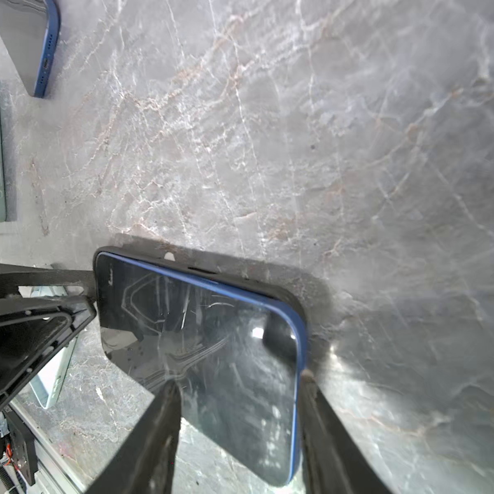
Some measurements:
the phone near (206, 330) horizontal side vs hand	left
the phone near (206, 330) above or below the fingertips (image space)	above
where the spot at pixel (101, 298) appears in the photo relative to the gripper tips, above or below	above
